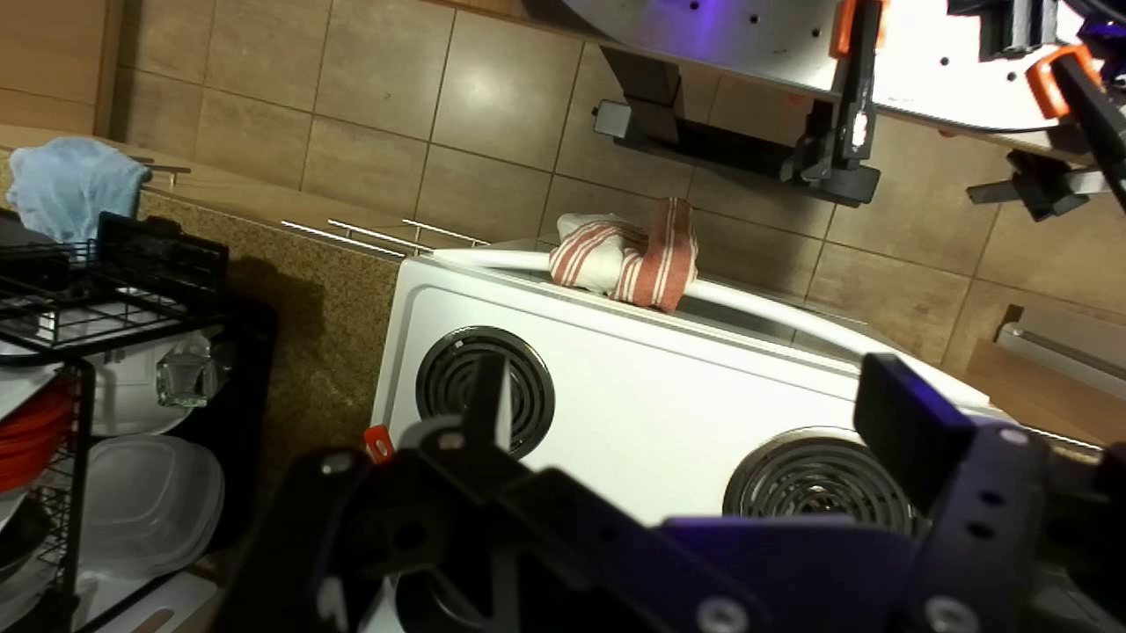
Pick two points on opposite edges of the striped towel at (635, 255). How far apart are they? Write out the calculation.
Actual size ≈ 19.4 cm
Edges: (550, 255), (696, 255)
Size in the image = 696 − 550 = 146 px
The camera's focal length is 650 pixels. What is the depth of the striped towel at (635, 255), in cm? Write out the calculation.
Depth = focal length × actual size / size in the image = 650 × 19.4 / 146 = 86.4 cm
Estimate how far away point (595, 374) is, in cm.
80.9
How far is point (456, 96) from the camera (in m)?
1.672
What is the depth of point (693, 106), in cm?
152.3
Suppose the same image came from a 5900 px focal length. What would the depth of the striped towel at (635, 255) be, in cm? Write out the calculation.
Depth = focal length × actual size / size in the image = 5900 × 19.4 / 146 = 784.0 cm
